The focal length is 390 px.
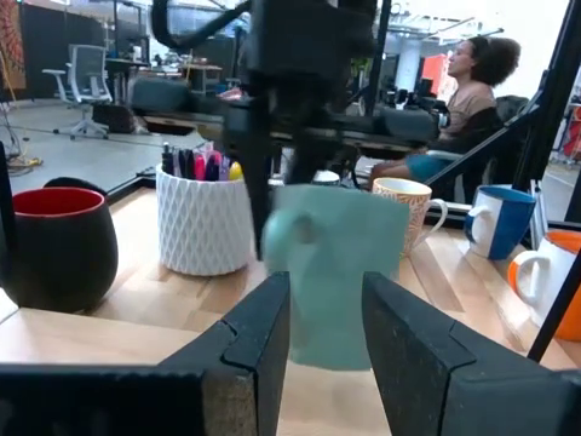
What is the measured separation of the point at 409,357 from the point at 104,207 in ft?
1.225

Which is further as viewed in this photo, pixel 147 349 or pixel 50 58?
pixel 50 58

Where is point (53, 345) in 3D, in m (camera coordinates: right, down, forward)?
(-0.168, 0.091, 0.278)

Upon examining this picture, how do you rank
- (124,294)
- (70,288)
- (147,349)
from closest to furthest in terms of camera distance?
(147,349) < (70,288) < (124,294)

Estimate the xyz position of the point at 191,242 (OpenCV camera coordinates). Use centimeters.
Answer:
(-11.6, 2.9, 46.2)

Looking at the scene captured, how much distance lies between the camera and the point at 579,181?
2.434 meters

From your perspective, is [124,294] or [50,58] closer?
[124,294]

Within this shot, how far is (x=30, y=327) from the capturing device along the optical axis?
11.54 inches

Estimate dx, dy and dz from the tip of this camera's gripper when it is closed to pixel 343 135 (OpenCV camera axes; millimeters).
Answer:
(21, -71, 132)

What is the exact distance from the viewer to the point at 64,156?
12.617 ft

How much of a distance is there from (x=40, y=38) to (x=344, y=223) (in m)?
5.866

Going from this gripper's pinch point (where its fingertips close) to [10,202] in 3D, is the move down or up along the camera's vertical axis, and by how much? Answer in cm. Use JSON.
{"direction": "up", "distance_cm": 3.2}

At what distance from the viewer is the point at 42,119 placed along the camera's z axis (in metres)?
4.904

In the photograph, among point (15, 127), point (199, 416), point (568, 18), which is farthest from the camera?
point (15, 127)

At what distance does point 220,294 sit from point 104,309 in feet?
0.396

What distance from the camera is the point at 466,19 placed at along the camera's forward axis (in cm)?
379.2

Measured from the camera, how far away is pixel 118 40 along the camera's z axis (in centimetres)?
499.7

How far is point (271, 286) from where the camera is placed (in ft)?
0.304

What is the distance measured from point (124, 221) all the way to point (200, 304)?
270mm

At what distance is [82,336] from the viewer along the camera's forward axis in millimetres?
290

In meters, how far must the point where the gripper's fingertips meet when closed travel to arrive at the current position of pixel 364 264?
0.098

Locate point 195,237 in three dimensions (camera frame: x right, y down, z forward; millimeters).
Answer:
(-111, 23, 459)

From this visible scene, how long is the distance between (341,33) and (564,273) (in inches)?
14.49

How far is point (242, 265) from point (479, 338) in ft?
1.477

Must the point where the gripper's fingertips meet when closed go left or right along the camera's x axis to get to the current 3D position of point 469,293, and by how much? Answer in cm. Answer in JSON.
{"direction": "right", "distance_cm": 22.3}

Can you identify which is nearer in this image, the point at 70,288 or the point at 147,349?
the point at 147,349

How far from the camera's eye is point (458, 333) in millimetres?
69
